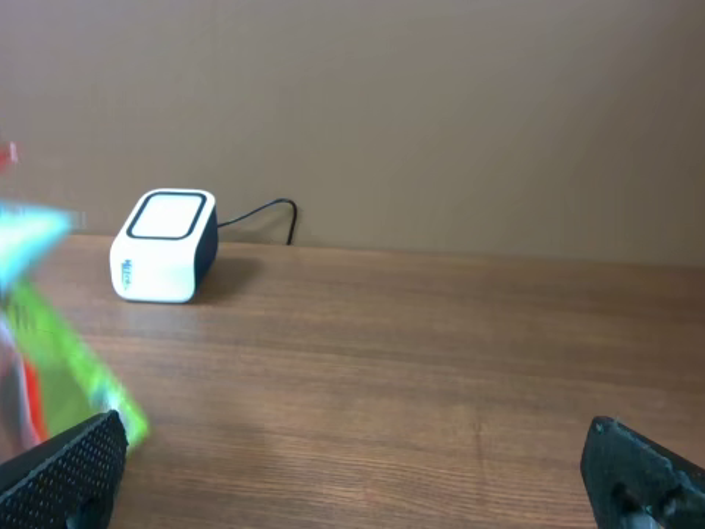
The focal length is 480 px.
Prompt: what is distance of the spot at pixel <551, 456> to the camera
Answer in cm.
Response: The spot at pixel <551, 456> sits about 32.5 centimeters away.

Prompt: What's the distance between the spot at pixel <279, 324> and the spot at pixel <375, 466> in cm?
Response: ~19.0 centimeters

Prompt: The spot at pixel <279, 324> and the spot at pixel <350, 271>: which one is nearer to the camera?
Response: Should be the spot at pixel <279, 324>.

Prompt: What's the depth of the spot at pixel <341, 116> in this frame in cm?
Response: Estimated at 56.8 centimeters.

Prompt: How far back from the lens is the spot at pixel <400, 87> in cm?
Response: Maybe 54.7 centimeters.

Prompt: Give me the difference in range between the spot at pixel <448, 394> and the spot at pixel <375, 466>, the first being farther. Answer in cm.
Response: Roughly 6.4 centimeters farther from the camera.

